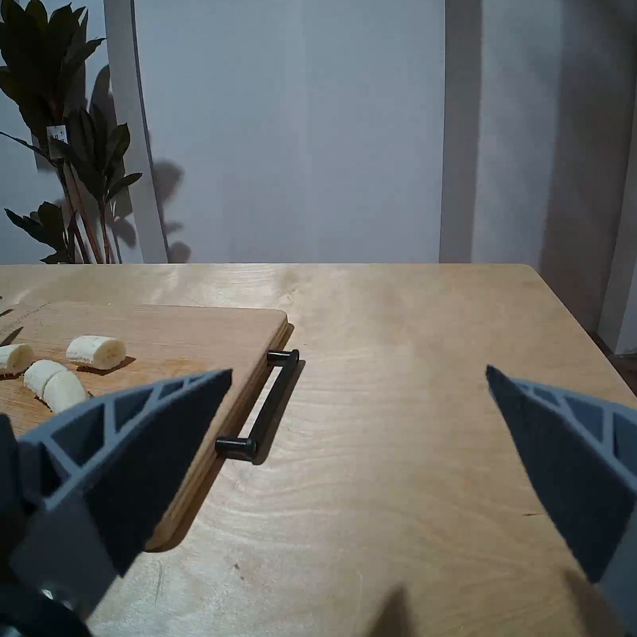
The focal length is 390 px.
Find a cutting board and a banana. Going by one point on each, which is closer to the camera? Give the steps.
Cutting board: at (169, 341), depth ≈ 35.9 cm
Banana: at (99, 352), depth ≈ 30.7 cm
Depths: 30.7 < 35.9
Answer: banana
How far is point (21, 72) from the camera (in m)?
1.141
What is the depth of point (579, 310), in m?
1.744
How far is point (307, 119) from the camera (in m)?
1.421
